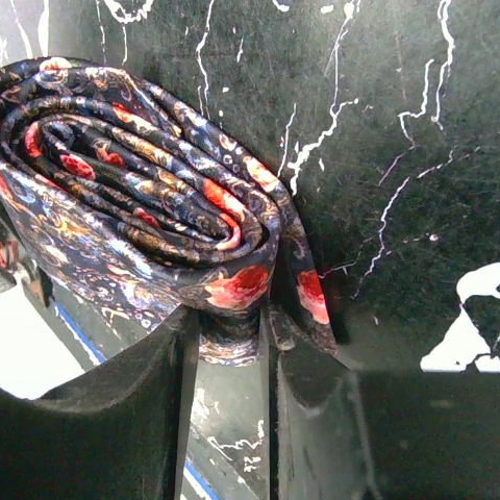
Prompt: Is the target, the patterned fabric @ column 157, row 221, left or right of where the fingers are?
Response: left

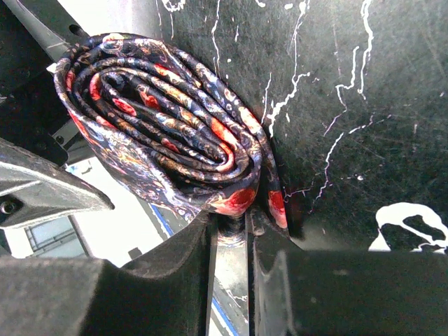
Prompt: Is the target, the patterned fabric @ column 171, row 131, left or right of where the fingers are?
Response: left

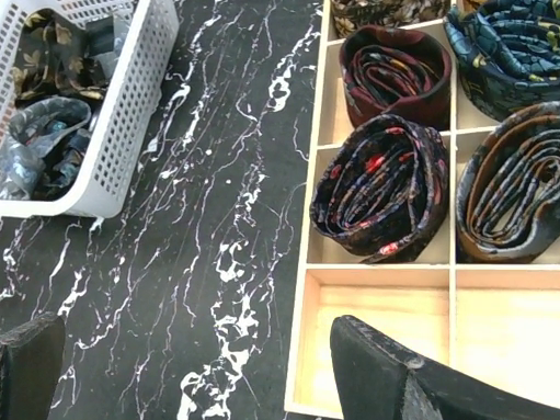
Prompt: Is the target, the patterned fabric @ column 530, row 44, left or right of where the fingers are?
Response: right

